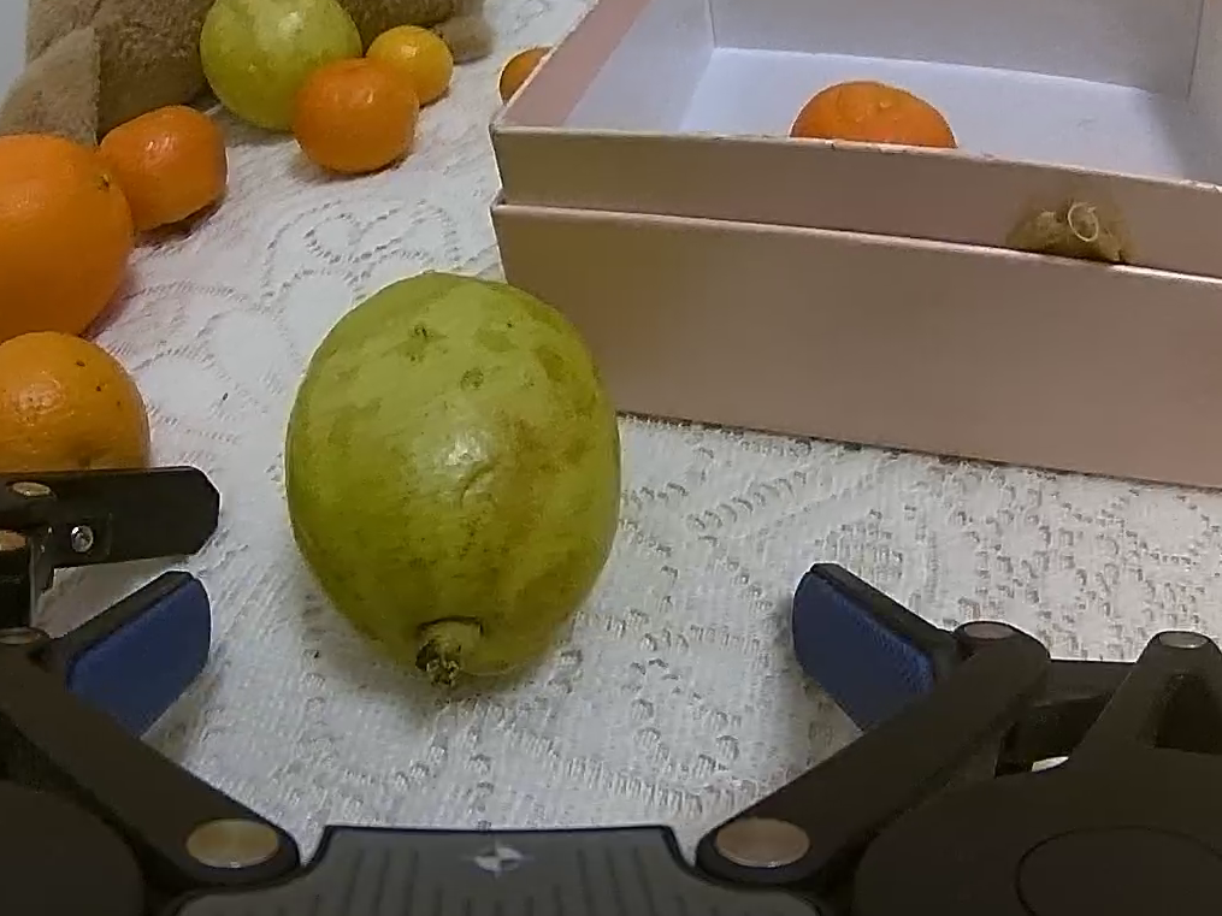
**how wide would u say the green guava at 453,472 is
Report lengths in inches.**
2.2 in

**Report the depth value at the pink box at 970,328. Report lengths in inches.**
5.6 in

